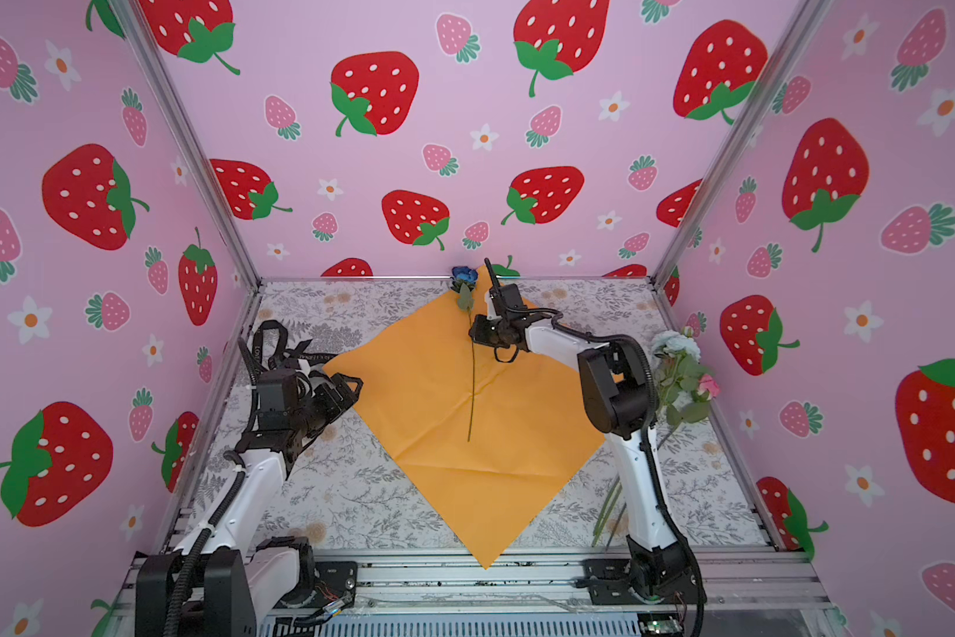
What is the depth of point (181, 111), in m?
0.89
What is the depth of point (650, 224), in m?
1.15
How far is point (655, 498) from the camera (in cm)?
64.4
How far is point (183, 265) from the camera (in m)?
0.94
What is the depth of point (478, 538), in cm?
80.3
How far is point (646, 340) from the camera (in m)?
1.11
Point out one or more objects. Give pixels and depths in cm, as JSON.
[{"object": "pink fake rose", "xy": [707, 388], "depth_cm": 96.1}]
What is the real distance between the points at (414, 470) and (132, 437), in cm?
53.2
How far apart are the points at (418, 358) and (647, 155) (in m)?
0.73
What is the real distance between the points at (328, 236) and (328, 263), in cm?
9.6
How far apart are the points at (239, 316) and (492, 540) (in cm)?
89.6
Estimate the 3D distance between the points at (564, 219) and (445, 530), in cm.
80.6
